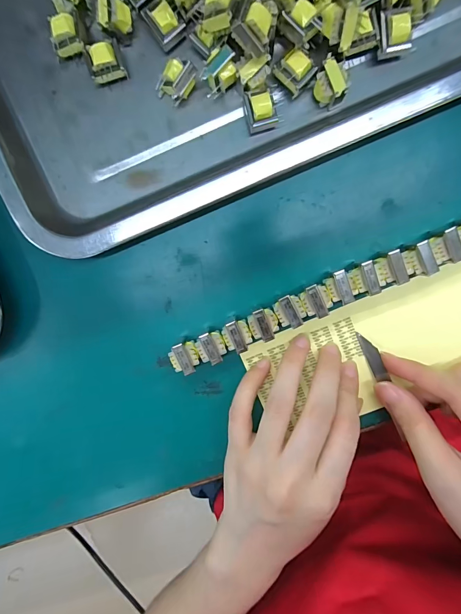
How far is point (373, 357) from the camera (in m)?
0.212
